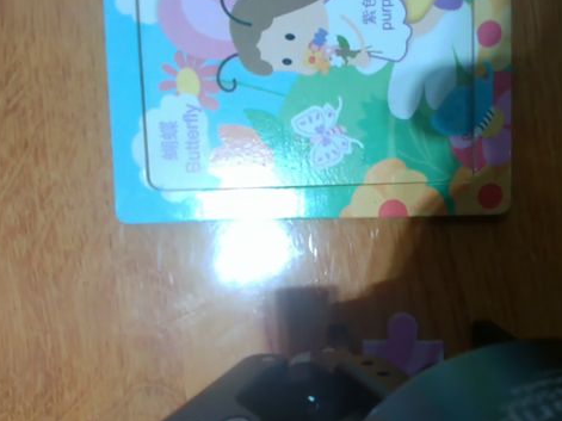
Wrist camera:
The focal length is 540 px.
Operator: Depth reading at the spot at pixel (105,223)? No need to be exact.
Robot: 22cm
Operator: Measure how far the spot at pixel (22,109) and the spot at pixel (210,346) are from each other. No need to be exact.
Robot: 12cm
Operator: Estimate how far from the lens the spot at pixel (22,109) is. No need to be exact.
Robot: 22cm
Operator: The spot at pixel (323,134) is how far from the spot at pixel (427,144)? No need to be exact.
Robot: 4cm
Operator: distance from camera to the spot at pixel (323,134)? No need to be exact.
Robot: 20cm
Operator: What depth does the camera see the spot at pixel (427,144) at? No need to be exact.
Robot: 20cm
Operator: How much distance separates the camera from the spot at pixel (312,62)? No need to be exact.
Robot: 20cm
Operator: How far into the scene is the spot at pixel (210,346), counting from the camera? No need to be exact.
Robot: 21cm
